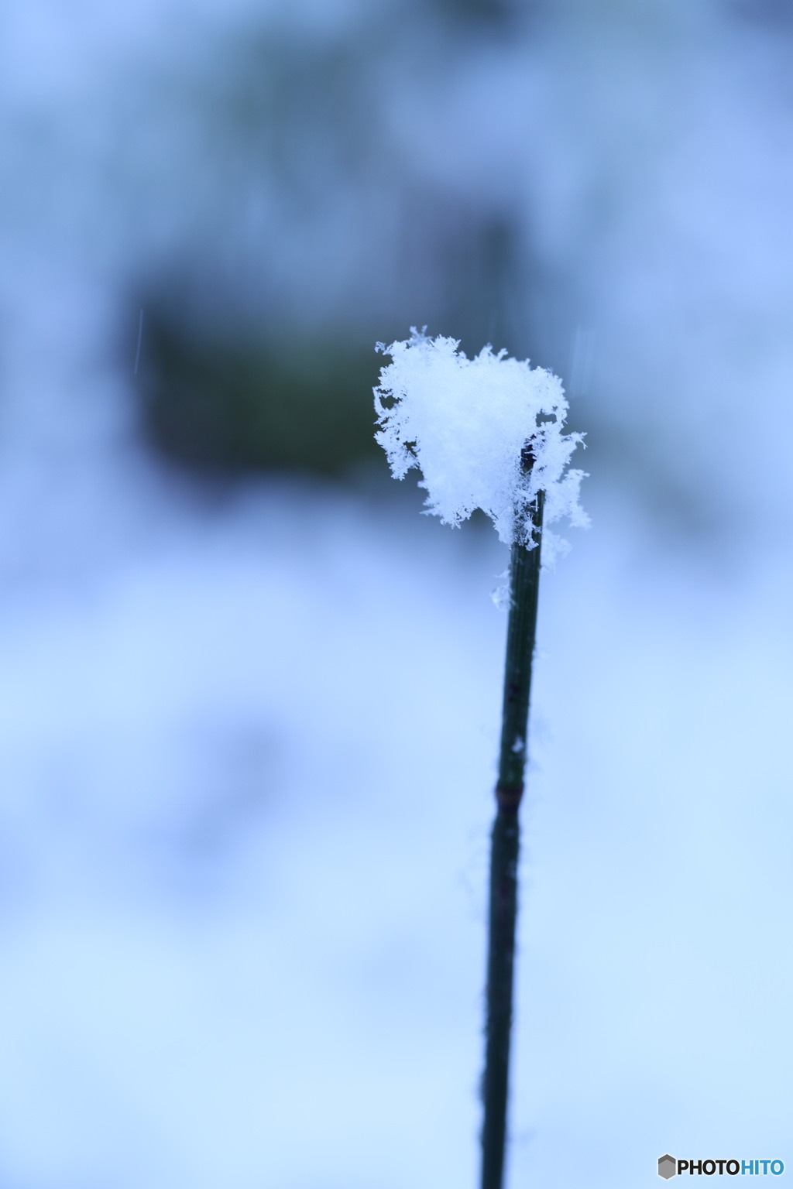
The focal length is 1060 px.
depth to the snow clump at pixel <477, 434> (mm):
94
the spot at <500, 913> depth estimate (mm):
92
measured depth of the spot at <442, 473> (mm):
96
